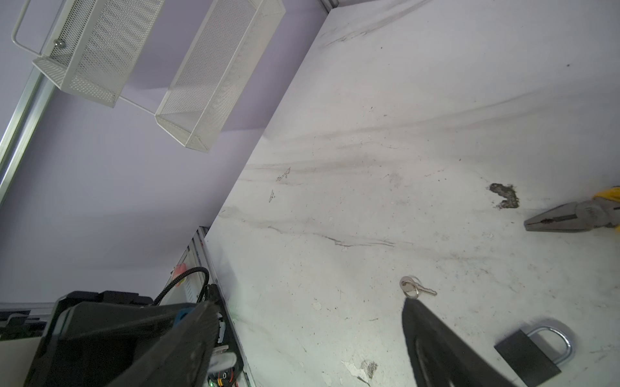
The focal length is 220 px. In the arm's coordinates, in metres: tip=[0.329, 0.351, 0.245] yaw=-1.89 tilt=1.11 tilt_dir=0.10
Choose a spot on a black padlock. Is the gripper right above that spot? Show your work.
Black padlock: pixel (521, 353)
Going straight down, the gripper lands at: (429, 310)
Gap right in the image ≈ 0.068 m
Gap up in the image ≈ -0.032 m
Image right, in the arm's axes = (cos(yaw), sin(yaw)) = (cos(-1.89), sin(-1.89)) = (-0.314, -0.949)
Image up, in the arm's axes = (-sin(yaw), cos(yaw)) = (0.949, -0.314)
Move = gap right * image right + gap up * image up = 0.068 * (-0.314, -0.949) + (-0.032) * (0.949, -0.314) = (-0.052, -0.054) m
Goal = tip + move = (0.329, 0.351) + (-0.052, -0.054) = (0.277, 0.297) m
Length of the move = sqrt((-0.052)^2 + (-0.054)^2) = 0.075 m
Lined up (within 0.02 m)? 0.075 >= 0.02, so no
